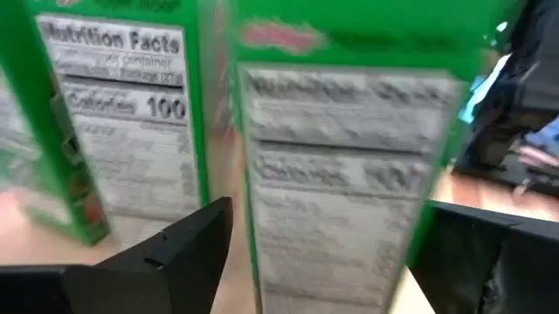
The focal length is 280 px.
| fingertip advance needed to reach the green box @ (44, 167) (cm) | 0.9 |
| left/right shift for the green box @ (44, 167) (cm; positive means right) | -10.7 |
